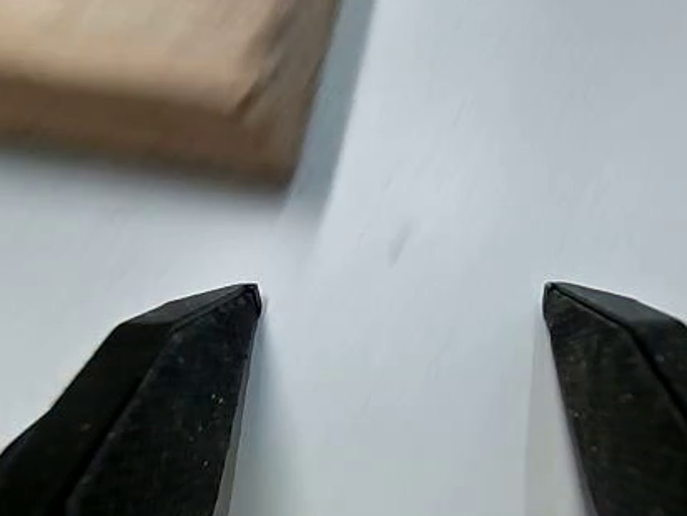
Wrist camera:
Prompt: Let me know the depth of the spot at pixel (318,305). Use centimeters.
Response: 10.3

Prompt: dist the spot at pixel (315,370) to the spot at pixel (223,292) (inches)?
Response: 1.0

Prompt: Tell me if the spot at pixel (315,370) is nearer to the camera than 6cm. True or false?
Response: false

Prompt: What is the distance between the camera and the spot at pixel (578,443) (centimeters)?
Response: 8.7

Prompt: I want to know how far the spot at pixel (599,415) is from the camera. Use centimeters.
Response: 7.3

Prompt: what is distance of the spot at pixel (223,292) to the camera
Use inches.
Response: 3.5

